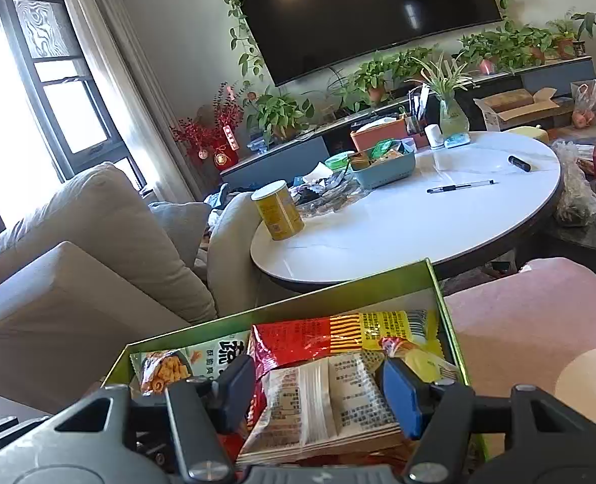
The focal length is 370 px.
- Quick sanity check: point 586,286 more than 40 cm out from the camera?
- No.
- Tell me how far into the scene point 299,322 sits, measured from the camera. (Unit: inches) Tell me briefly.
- The camera is separated from point 299,322 by 9.9 in.
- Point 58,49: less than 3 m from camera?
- Yes.
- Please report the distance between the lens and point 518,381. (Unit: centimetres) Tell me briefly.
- The distance between the lens and point 518,381 is 19.3 cm.
